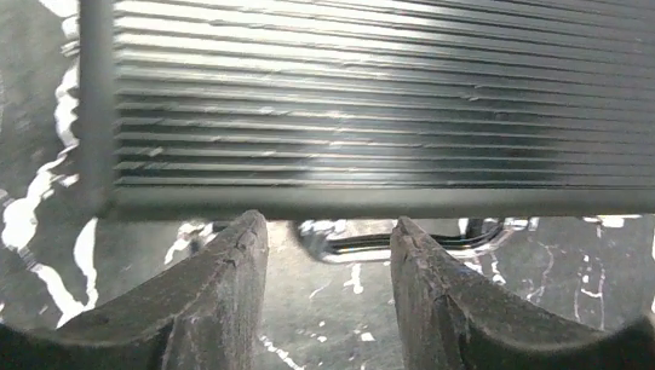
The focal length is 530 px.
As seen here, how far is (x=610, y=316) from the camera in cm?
33.6

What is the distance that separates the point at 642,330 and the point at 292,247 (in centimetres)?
23.1

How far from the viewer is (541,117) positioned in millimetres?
217

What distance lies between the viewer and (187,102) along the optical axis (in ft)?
0.580

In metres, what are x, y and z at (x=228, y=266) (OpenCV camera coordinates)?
(-0.020, 0.016, 0.106)

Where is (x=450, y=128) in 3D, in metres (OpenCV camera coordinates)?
(0.049, -0.022, 0.206)

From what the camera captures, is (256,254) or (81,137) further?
(81,137)

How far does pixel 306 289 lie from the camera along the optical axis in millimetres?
272

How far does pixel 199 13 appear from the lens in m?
0.173

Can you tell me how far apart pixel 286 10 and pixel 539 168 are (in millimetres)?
125

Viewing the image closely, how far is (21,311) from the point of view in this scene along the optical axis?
0.235 meters

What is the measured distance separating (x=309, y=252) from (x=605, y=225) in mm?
189

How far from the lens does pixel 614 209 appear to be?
0.240 m

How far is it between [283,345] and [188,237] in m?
0.077

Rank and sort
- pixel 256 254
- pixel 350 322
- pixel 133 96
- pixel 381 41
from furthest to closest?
1. pixel 350 322
2. pixel 381 41
3. pixel 133 96
4. pixel 256 254

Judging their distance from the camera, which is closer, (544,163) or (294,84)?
(294,84)

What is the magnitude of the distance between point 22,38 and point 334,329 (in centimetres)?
20.1

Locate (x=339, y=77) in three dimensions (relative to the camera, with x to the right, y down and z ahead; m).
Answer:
(0.004, -0.039, 0.190)

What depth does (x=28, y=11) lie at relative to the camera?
0.698 ft

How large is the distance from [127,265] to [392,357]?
5.92 inches

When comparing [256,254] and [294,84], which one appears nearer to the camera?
[256,254]

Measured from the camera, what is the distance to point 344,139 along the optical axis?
7.66 inches

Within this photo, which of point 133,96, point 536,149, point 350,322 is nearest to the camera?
point 133,96
